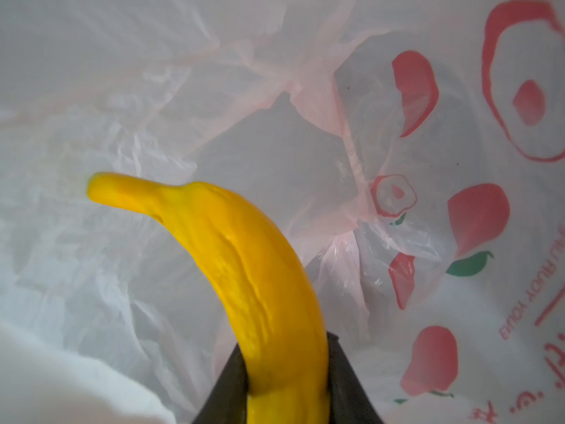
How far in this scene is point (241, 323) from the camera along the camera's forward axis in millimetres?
80

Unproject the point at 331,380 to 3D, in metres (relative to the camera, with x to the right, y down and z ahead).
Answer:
(0.015, 0.050, 0.074)

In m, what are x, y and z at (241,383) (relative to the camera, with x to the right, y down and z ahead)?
(-0.012, 0.048, 0.072)

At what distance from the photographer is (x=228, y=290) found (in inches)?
3.29

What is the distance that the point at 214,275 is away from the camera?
8.9 cm

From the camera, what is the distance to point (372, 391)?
229mm

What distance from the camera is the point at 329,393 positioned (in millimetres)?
76

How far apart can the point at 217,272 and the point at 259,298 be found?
0.020 metres

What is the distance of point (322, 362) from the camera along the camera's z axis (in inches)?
2.95

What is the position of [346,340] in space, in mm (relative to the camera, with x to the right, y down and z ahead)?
(67, 125, 245)

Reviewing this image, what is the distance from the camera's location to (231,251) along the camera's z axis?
0.257ft

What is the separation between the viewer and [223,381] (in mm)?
70

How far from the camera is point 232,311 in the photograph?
0.083 metres
